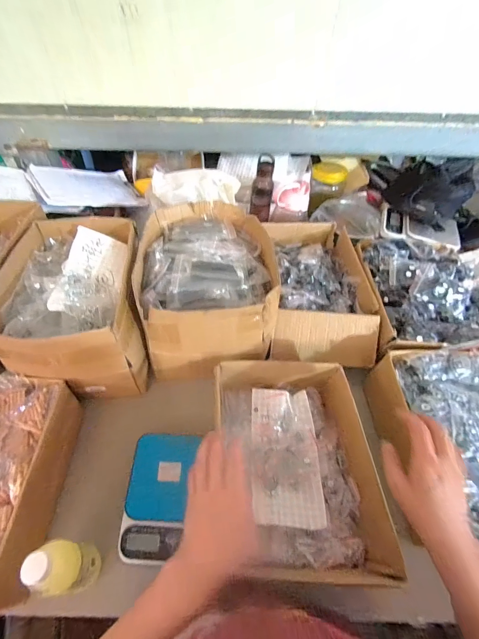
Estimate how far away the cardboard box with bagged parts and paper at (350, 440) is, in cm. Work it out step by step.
Opposite edges: (281, 360), (329, 584)
Actual size ≈ 39.6 cm
Size in the image = √((329 - 281)² + (584 - 360)²) = 229 px
Focal length ≈ 300 px
Distance from the camera = focal length · actual size / size in the image = 300 · 39.6 / 229 = 51.9 cm
